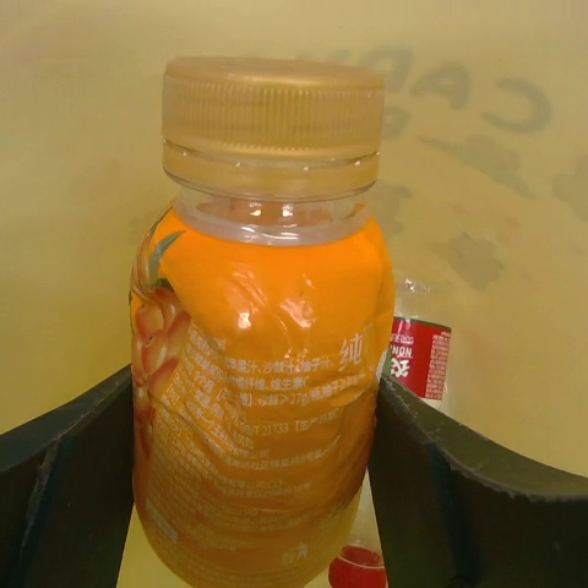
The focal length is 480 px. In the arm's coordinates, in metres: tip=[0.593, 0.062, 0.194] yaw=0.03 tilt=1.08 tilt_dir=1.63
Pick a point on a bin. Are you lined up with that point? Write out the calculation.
Bin: pixel (523, 177)
Going straight down, the gripper lands at: (255, 376)
Gap right in the picture ≈ 0.091 m
Gap up in the picture ≈ 0.067 m
Picture right, in the arm's axes = (cos(yaw), sin(yaw)) = (cos(0.03), sin(0.03)) = (1.000, 0.030)
Picture up, in the arm's axes = (-sin(yaw), cos(yaw)) = (-0.030, 1.000)
Move = gap right · picture right + gap up · picture up = 0.091 · (1.000, 0.030) + 0.067 · (-0.030, 1.000) = (0.089, 0.070) m
Target = tip + move = (0.593, 0.062) + (0.089, 0.070) = (0.682, 0.132) m
Distance to move = √(0.089² + 0.070²) = 0.113 m
Lined up (within 0.02 m)? 0.113 ≥ 0.02, so no
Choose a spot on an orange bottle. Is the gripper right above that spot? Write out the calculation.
Orange bottle: pixel (262, 290)
Going straight down, the gripper lands at: (255, 376)
Gap right in the picture ≈ 0.007 m
Gap up in the picture ≈ 0.010 m
Picture right, in the arm's axes = (cos(yaw), sin(yaw)) = (cos(0.03), sin(0.03)) = (1.000, 0.030)
Picture up, in the arm's axes = (-sin(yaw), cos(yaw)) = (-0.030, 1.000)
Move = gap right · picture right + gap up · picture up = 0.007 · (1.000, 0.030) + 0.010 · (-0.030, 1.000) = (0.007, 0.010) m
Target = tip + move = (0.593, 0.062) + (0.007, 0.010) = (0.600, 0.072) m
Distance to move = √(0.007² + 0.010²) = 0.012 m
Lined up (within 0.02 m)? 0.012 < 0.02, so yes
